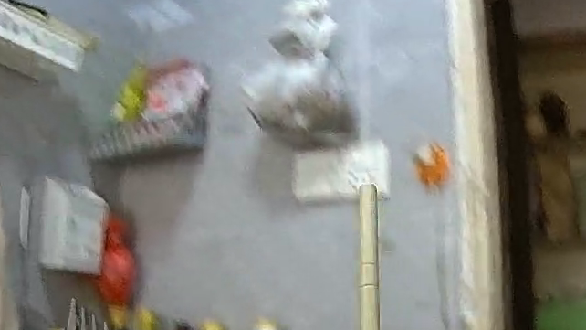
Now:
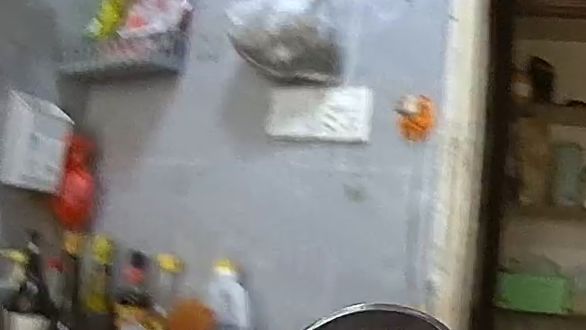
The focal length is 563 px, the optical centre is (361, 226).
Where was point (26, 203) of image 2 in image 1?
[70, 284]
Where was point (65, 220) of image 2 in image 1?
[109, 298]
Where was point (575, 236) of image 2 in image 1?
out of view
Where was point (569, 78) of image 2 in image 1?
[579, 109]
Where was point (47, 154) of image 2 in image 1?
[86, 236]
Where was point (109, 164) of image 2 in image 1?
[146, 241]
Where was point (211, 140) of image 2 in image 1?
[241, 209]
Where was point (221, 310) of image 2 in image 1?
out of view
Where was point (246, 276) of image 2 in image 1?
out of view
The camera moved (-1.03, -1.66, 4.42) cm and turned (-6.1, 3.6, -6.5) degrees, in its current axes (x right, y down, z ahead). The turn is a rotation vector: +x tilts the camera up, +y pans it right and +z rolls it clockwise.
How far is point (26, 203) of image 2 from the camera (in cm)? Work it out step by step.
In image 1: (70, 284)
Lens distortion: too large to triangulate
Depth by eye ~ 94.1 cm
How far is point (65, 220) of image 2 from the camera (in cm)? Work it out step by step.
In image 1: (109, 298)
Lens distortion: too large to triangulate
Depth by eye ~ 98.7 cm
